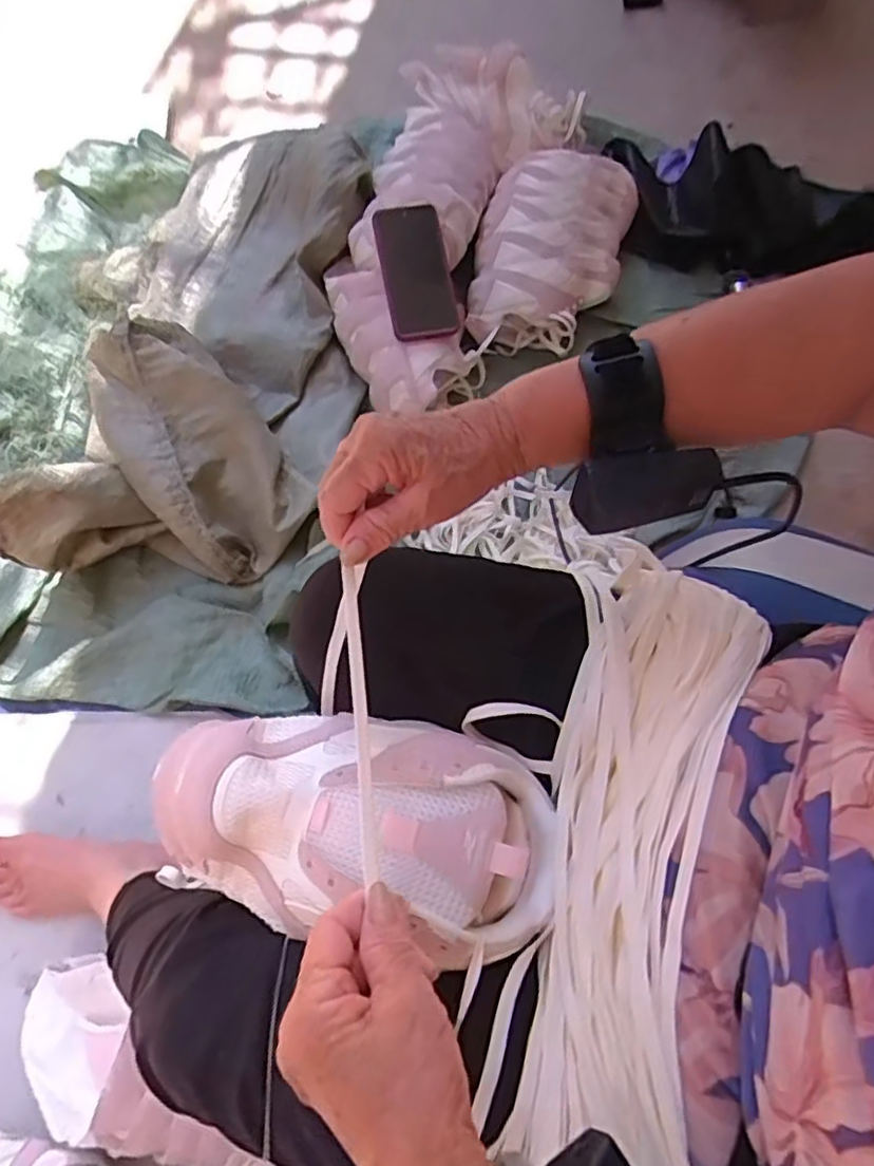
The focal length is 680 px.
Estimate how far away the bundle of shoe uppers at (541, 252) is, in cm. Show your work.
Edge pixels: (557, 149), (557, 354)
Real size ~ 30.3 cm
Size in pixels = 354 - 149 = 205 px
Depth = focal length * real size / size in pixels = 680 * 30.3 / 205 = 100.5 cm
